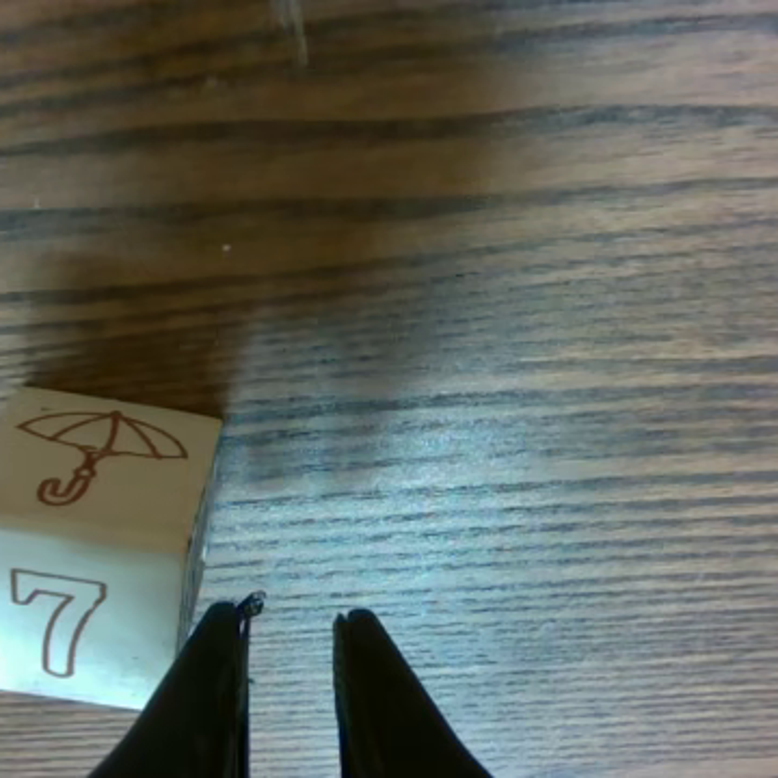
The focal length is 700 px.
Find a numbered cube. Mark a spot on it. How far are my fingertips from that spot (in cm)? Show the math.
Where the fingertips would meet: at (310, 643), depth ~ 9.5 cm
Numbered cube: at (65, 515), depth ~ 8.2 cm
Ahead = object depth - fingertip depth = 8.2 - 9.5 = -1.3 cm
Right of the fingertips ~ -2.9 cm
Down from the fingertips ~ -2.0 cm
Straight-line distance = sqrt(ahead**2 + right**2 + down**2) = sqrt((-1.3)**2 + (-2.9)**2 + (-2.0)**2) = 3.8 cm
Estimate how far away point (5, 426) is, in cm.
9.4
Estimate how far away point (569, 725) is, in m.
0.137
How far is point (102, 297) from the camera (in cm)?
9.8
